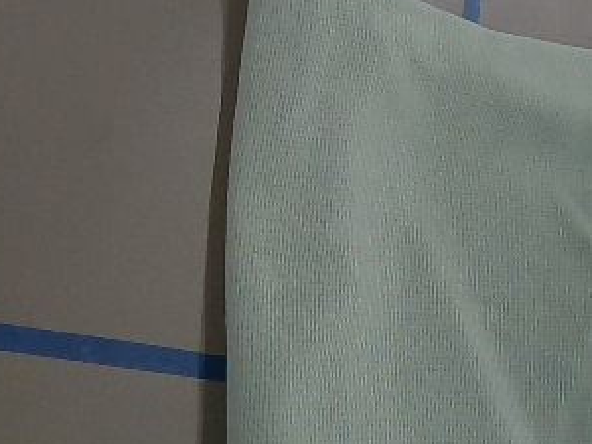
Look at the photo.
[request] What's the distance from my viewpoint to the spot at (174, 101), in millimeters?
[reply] 397 millimeters.
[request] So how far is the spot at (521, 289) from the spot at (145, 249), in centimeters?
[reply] 18.6 centimeters.
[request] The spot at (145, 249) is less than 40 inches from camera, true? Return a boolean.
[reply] True
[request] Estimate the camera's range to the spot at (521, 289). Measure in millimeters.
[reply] 448 millimeters.
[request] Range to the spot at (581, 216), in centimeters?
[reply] 47.3 centimeters.
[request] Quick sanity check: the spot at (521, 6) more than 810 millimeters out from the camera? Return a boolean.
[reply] False
